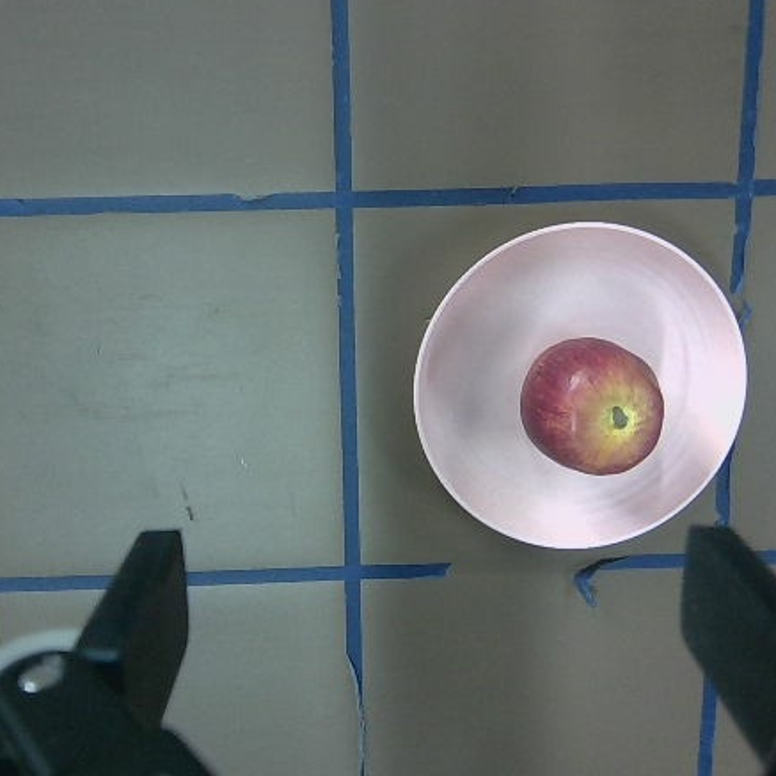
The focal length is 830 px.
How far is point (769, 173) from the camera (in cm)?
49.1
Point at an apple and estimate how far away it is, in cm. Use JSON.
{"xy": [590, 409], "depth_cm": 43.7}
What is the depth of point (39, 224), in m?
0.485
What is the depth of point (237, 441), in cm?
51.3
